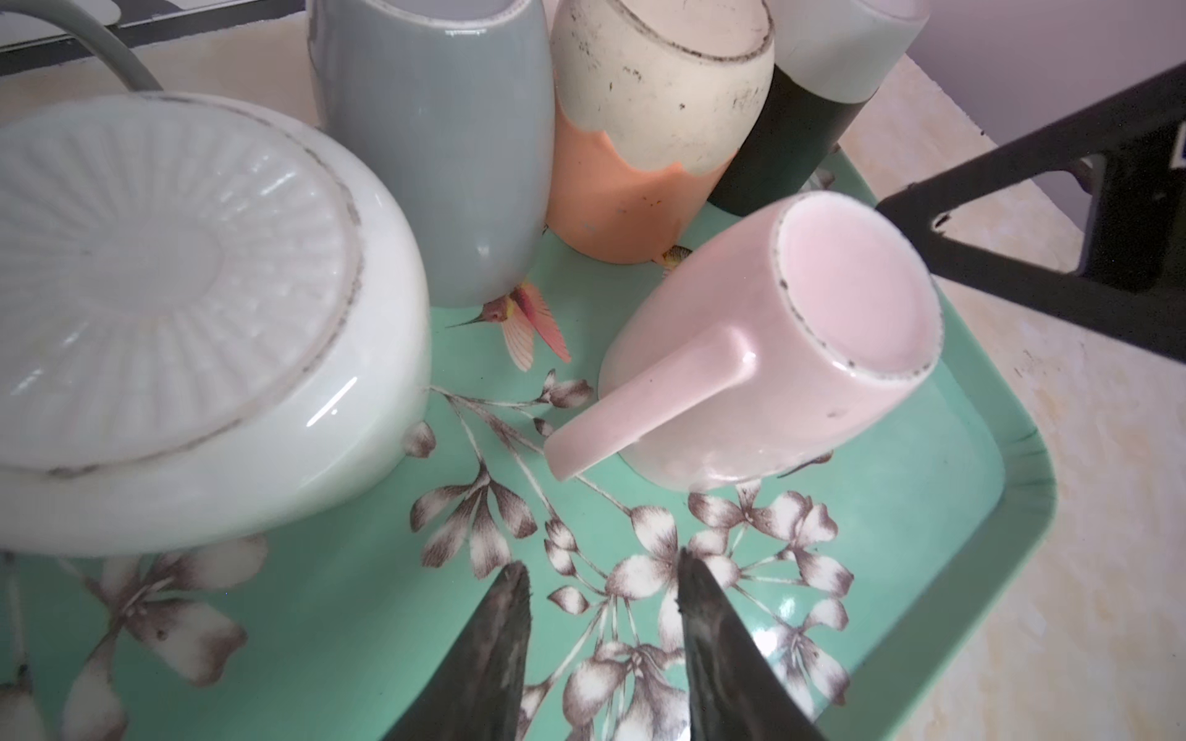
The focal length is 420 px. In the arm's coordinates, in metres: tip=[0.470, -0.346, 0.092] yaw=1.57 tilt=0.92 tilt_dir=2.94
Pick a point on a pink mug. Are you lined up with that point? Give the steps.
Pink mug: pixel (784, 338)
Going straight down, the gripper lands at: (550, 576)
Error right in the picture ≈ 0.038 m
Error up in the picture ≈ 0.051 m
Picture right, in the arm's axes = (cos(yaw), sin(yaw)) = (cos(1.57), sin(1.57)) = (0.001, 1.000)
Picture up, in the arm's axes = (-sin(yaw), cos(yaw)) = (-1.000, 0.001)
Move = error right × picture right + error up × picture up = 0.038 × (0.001, 1.000) + 0.051 × (-1.000, 0.001) = (-0.051, 0.038) m
Goal = tip + move = (0.470, -0.346) + (-0.051, 0.038) = (0.419, -0.308) m
Distance to move = √((-0.051)² + 0.038²) = 0.064 m
Lined up (within 0.02 m)? 0.064 ≥ 0.02, so no
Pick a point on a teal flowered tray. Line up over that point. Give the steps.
Teal flowered tray: pixel (286, 634)
Going straight down, the gripper lands at: (550, 576)
Error right in the picture ≈ -0.084 m
Error up in the picture ≈ -0.014 m
Picture right, in the arm's axes = (cos(yaw), sin(yaw)) = (cos(1.57), sin(1.57)) = (0.001, 1.000)
Picture up, in the arm's axes = (-sin(yaw), cos(yaw)) = (-1.000, 0.001)
Move = error right × picture right + error up × picture up = -0.084 × (0.001, 1.000) + (-0.014) × (-1.000, 0.001) = (0.014, -0.084) m
Goal = tip + move = (0.470, -0.346) + (0.014, -0.084) = (0.484, -0.430) m
Distance to move = √(0.014² + (-0.084)²) = 0.085 m
Lined up to begin with (within 0.02 m)? 0.085 ≥ 0.02, so no
